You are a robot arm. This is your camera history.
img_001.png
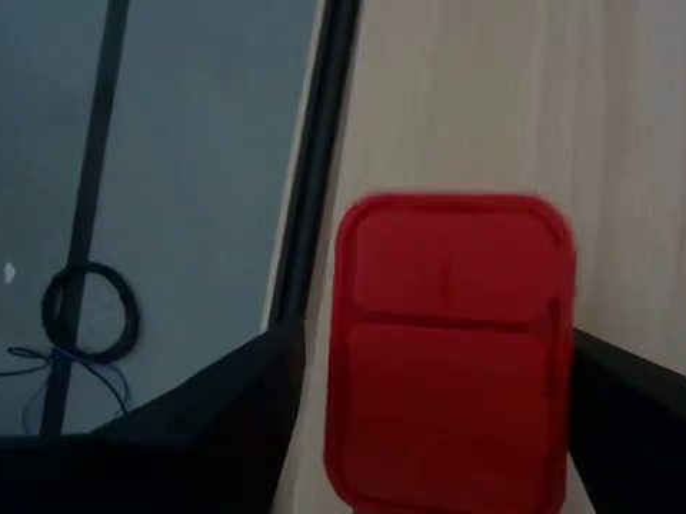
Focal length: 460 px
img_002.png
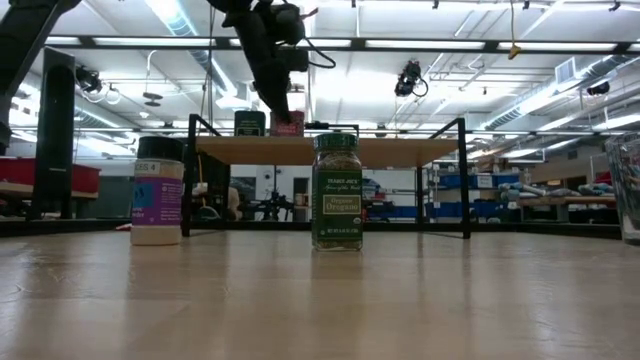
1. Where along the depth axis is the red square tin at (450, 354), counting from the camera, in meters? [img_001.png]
I'd say 0.08 m.
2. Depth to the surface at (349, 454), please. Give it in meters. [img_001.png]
Close to 0.09 m.
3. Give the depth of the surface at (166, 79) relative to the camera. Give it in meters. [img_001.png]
It's about 1.34 m away.
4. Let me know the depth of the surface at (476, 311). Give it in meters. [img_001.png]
Estimated at 0.08 m.
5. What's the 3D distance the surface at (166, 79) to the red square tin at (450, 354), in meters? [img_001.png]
About 1.45 m, straight-line.
